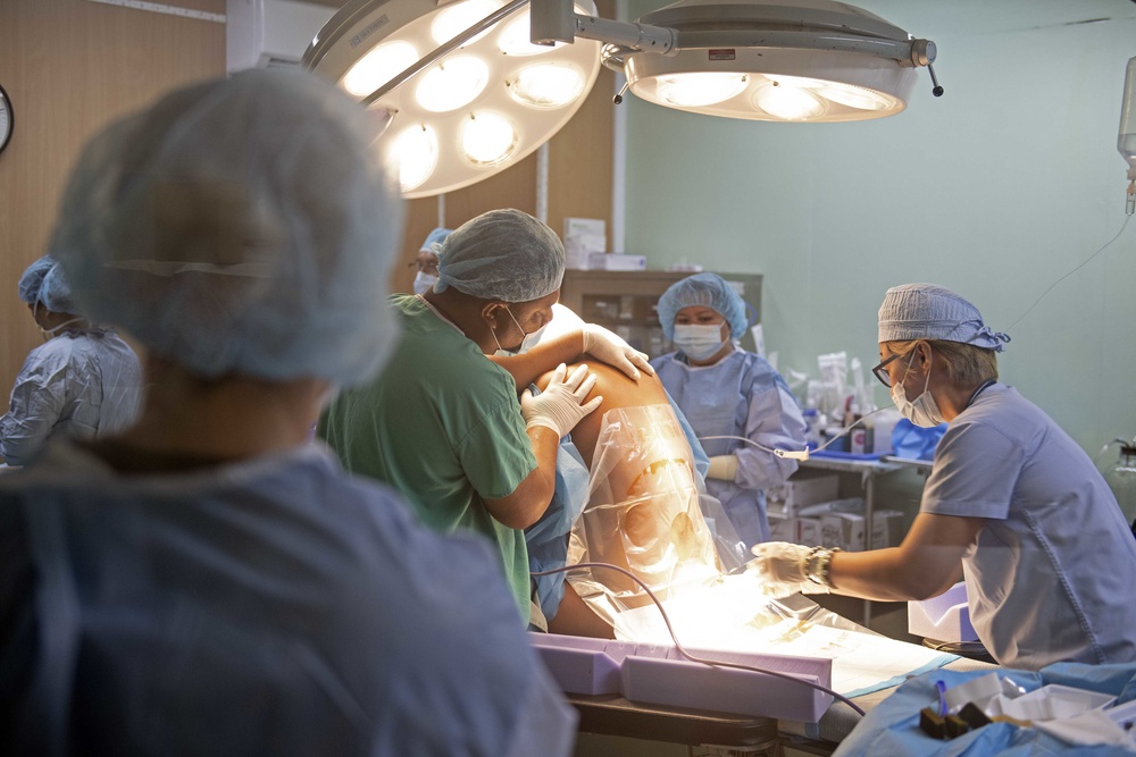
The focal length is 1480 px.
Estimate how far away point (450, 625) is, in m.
1.665
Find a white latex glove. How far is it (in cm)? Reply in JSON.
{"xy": [782, 569], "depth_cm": 285.8}
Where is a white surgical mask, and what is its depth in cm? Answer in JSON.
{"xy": [919, 404], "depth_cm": 293.2}
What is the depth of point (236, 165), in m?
1.695
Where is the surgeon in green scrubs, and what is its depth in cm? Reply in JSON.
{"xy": [475, 396], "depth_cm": 265.0}
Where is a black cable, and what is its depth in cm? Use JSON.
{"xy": [688, 654], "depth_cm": 265.1}
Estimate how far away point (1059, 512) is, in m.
2.665
